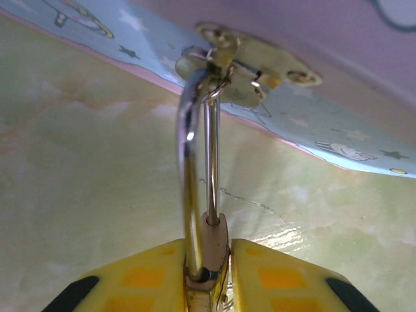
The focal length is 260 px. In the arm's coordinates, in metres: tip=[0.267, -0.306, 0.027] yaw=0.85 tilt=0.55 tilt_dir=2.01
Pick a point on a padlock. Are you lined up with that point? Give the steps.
Padlock: at (210, 250)
Where the gripper would land: (210, 235)
Error right in the image: about -0.006 m
Error up in the image: about 0.002 m
Image right, in the arm's axes = (cos(yaw), sin(yaw)) = (cos(0.85), sin(0.85)) = (0.660, 0.751)
Image up, in the arm's axes = (-sin(yaw), cos(yaw)) = (-0.751, 0.660)
Move = error right * image right + error up * image up = -0.006 * (0.660, 0.751) + 0.002 * (-0.751, 0.660) = (-0.005, -0.003) m
Goal = tip + move = (0.267, -0.306) + (-0.005, -0.003) = (0.262, -0.309) m
Distance to move = sqrt((-0.005)^2 + (-0.003)^2) = 0.006 m
Lined up (within 0.02 m)? 0.006 < 0.02, so yes
